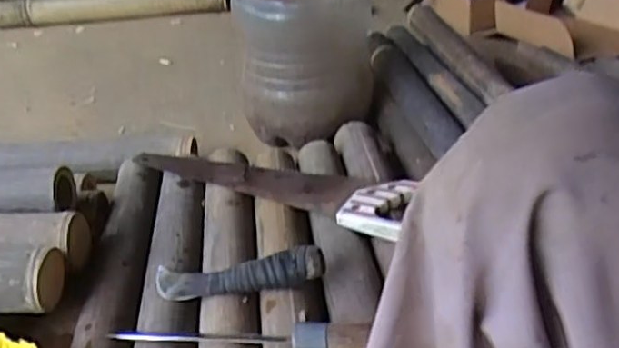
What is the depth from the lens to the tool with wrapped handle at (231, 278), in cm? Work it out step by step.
Edges: (156, 288), (324, 263)
True size across the view ≈ 20.5 cm
Size in the image = √((324 − 156)² + (288 − 263)²) = 170 px
Focal length ≈ 650 px
Depth = focal length × true size ÷ size in the image = 650 × 20.5 ÷ 170 = 78.4 cm
